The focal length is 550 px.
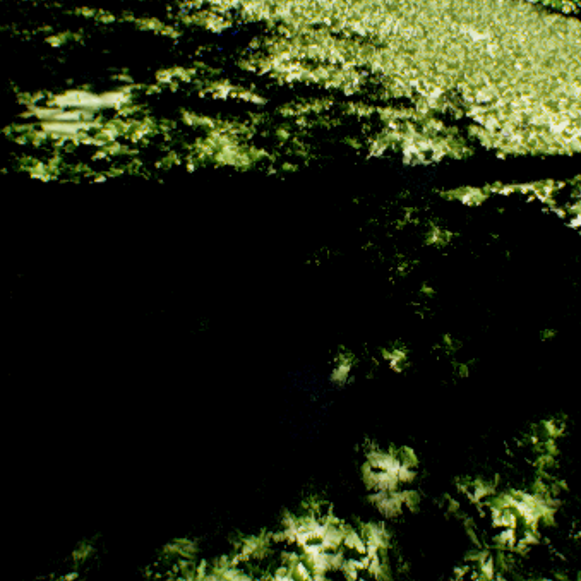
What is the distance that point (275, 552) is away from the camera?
8.58ft

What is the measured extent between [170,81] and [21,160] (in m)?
2.60

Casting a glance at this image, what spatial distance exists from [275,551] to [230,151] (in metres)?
3.76

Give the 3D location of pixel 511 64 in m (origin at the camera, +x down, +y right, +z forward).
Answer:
(-4.81, 4.70, 10.86)

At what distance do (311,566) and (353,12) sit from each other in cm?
1142

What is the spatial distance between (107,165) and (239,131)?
152cm

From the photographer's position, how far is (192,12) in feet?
29.6

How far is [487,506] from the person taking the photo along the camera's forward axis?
286cm

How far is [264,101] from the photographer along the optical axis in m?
6.68

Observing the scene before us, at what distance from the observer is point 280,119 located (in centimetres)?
626

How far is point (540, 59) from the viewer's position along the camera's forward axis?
1182 centimetres

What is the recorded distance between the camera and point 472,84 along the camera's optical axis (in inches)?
359

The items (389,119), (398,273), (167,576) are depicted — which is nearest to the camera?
(167,576)

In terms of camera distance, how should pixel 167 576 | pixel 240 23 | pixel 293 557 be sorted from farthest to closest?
pixel 240 23
pixel 293 557
pixel 167 576

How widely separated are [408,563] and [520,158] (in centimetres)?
564

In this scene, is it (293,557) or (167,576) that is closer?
(167,576)

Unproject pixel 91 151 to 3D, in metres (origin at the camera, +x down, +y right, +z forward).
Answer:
(-1.23, -1.69, 5.04)

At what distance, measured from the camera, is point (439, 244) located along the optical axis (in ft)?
15.4

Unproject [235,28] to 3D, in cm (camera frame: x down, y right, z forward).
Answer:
(-425, -83, 889)

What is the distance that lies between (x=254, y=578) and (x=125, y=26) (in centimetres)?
770

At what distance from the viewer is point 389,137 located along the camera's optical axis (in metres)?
6.34
